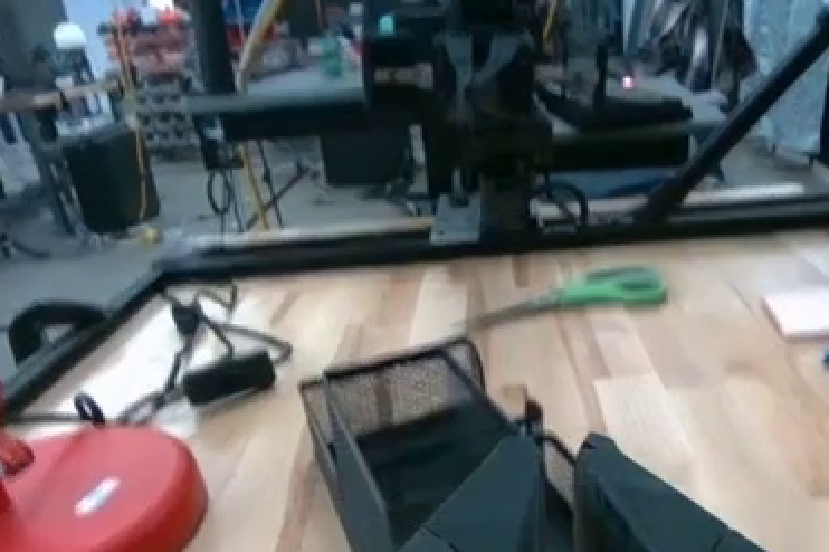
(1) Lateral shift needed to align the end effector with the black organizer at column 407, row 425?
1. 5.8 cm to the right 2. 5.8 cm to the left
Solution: 2
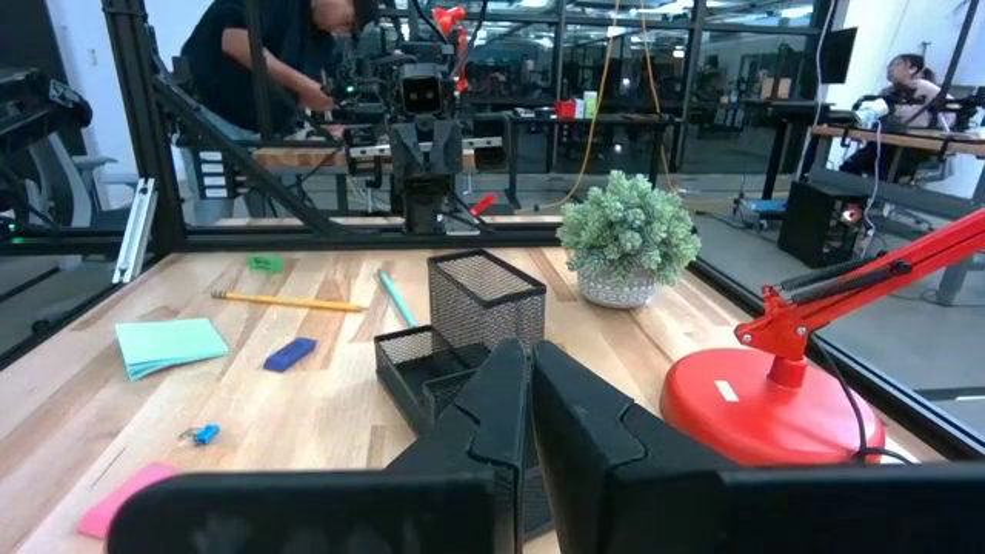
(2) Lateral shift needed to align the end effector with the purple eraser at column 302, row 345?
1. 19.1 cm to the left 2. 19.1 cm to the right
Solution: 1
